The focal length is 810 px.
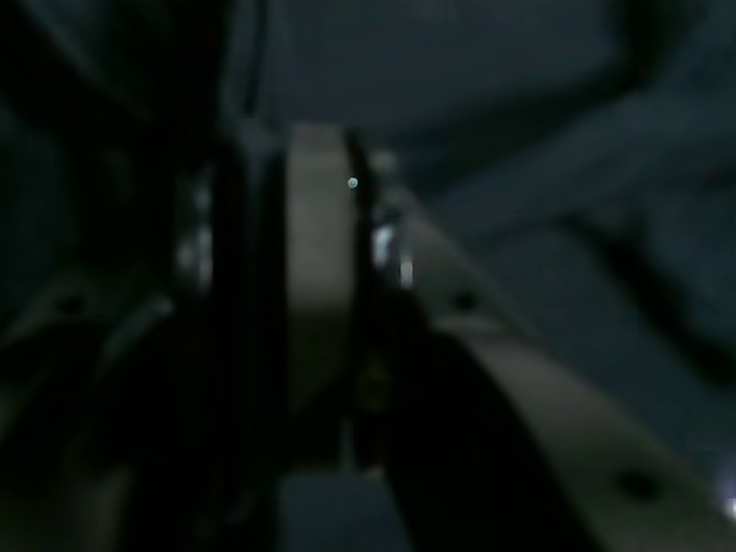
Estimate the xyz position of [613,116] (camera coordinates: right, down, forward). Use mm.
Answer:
(55, -37, 187)

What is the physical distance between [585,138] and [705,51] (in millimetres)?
44

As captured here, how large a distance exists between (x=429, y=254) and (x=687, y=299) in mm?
121

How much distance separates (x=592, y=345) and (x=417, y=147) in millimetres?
65

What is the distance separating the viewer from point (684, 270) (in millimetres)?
195

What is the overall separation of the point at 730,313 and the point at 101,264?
0.530ft

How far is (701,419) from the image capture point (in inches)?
8.43

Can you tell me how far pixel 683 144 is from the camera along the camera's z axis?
193mm

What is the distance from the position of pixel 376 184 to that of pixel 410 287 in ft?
0.06

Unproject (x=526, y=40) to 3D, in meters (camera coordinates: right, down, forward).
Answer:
(0.036, -0.054, 0.186)

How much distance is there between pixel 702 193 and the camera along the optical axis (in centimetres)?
20.3

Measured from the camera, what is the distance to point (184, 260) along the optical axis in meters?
0.09

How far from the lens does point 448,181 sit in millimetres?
167

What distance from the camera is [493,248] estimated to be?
0.570 ft

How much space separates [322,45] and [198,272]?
0.08 m

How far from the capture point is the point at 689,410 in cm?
21.3

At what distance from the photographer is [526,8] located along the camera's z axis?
0.18 meters

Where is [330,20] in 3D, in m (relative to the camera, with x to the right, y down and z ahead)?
(-0.008, -0.052, 0.158)

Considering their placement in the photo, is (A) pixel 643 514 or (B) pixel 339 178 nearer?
(A) pixel 643 514
